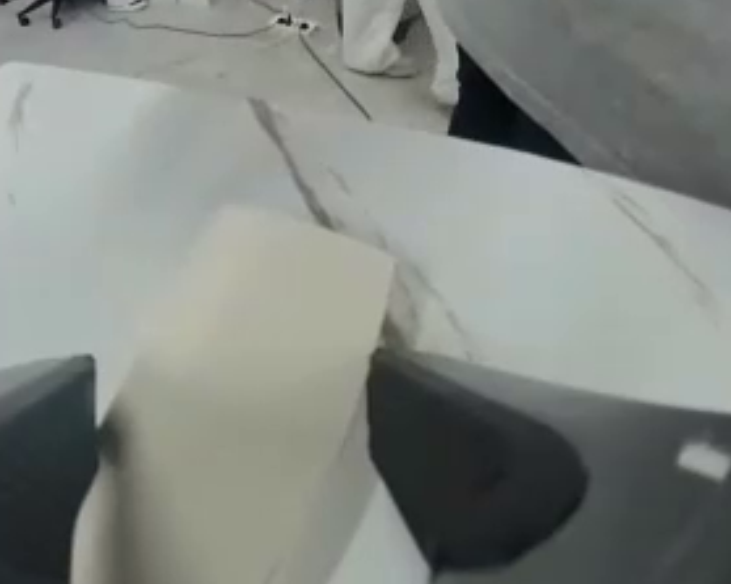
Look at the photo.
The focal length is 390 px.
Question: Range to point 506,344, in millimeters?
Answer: 152

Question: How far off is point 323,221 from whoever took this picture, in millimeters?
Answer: 163

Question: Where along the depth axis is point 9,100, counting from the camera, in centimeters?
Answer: 16.8

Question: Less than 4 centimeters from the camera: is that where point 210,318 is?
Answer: No.

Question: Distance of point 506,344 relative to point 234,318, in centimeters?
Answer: 9.8

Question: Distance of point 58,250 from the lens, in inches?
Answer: 5.4

